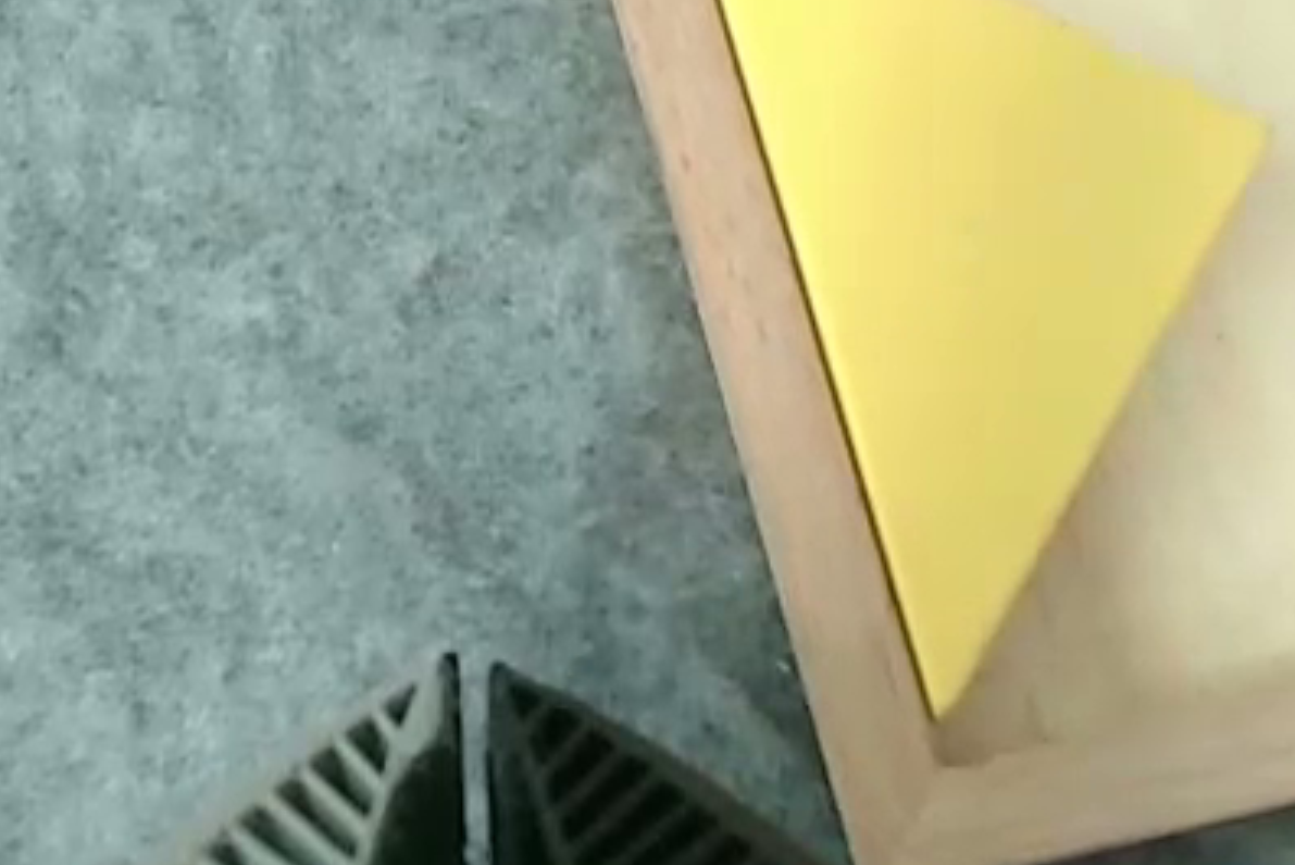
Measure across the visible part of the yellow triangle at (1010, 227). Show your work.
Physical size ~ 4.3 cm
Edges: (805, 288), (1261, 153)
Size in pixels = sqrt((1261 - 805)**2 + (288 - 153)**2) = 476 px
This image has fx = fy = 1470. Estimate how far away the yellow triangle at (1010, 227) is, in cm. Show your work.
Depth = focal length * physical size / size in pixels = 1470 * 4.3 / 476 = 13.3 cm
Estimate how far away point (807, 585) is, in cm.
13.5
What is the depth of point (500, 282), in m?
0.148
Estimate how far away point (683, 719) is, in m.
0.137
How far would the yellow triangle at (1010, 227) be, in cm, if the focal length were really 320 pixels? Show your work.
Depth = focal length * physical size / size in pixels = 320 * 4.3 / 476 = 2.9 cm
